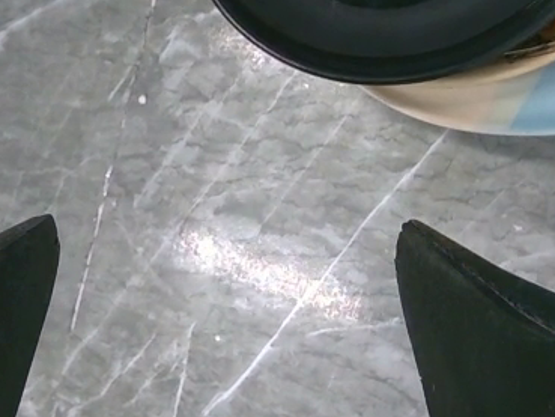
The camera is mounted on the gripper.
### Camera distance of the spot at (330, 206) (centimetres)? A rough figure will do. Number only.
29

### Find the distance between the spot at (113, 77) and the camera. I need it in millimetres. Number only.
332

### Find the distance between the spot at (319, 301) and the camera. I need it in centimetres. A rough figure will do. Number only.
29

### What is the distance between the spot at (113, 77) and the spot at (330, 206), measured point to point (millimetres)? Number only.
147

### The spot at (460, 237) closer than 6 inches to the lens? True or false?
false

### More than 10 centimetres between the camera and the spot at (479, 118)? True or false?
true

